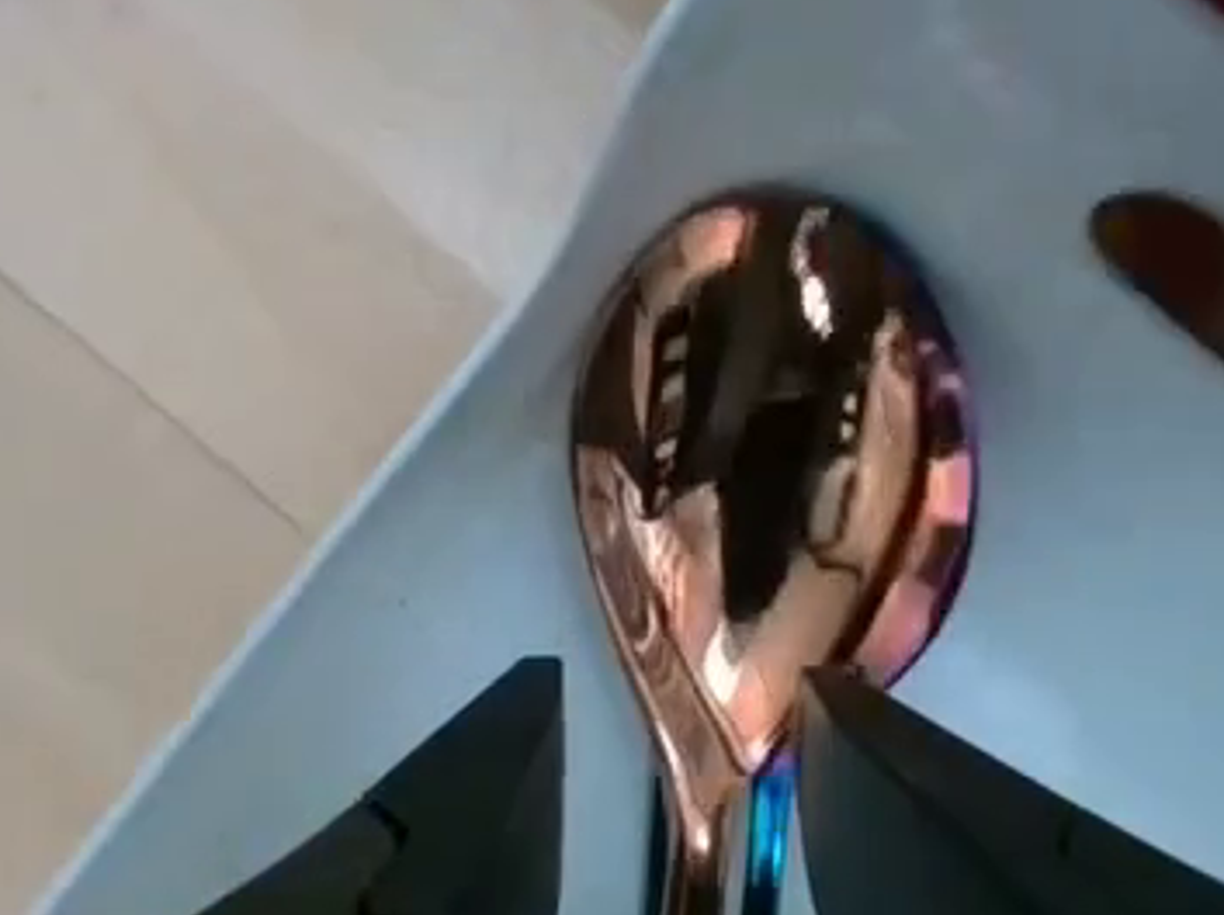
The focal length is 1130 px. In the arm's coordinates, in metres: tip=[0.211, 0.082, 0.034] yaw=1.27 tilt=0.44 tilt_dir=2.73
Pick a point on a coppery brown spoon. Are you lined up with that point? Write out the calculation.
Coppery brown spoon: at (771, 497)
Going straight down, the gripper lands at: (652, 686)
Error right in the image ≈ 0.015 m
Error up in the image ≈ 0.023 m
Image right, in the arm's axes = (cos(yaw), sin(yaw)) = (cos(1.27), sin(1.27)) = (0.296, 0.955)
Image up, in the arm's axes = (-sin(yaw), cos(yaw)) = (-0.955, 0.296)
Move = error right × image right + error up × image up = 0.015 × (0.296, 0.955) + 0.023 × (-0.955, 0.296) = (-0.018, 0.021) m
Target = tip + move = (0.211, 0.082) + (-0.018, 0.021) = (0.193, 0.103) m
Length of the move = √((-0.018)² + 0.021²) = 0.028 m
Lined up (within 0.02 m)? 0.028 ≥ 0.02, so no
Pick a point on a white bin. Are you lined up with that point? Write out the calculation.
White bin: at (1100, 670)
Going straight down, the gripper lands at: (652, 686)
Error right in the image ≈ 0.065 m
Error up in the image ≈ 0.001 m
Image right, in the arm's axes = (cos(yaw), sin(yaw)) = (cos(1.27), sin(1.27)) = (0.296, 0.955)
Image up, in the arm's axes = (-sin(yaw), cos(yaw)) = (-0.955, 0.296)
Move = error right × image right + error up × image up = 0.065 × (0.296, 0.955) + 0.001 × (-0.955, 0.296) = (0.018, 0.062) m
Target = tip + move = (0.211, 0.082) + (0.018, 0.062) = (0.229, 0.144) m
Length of the move = √(0.018² + 0.062²) = 0.065 m
Lined up (within 0.02 m)? 0.065 ≥ 0.02, so no
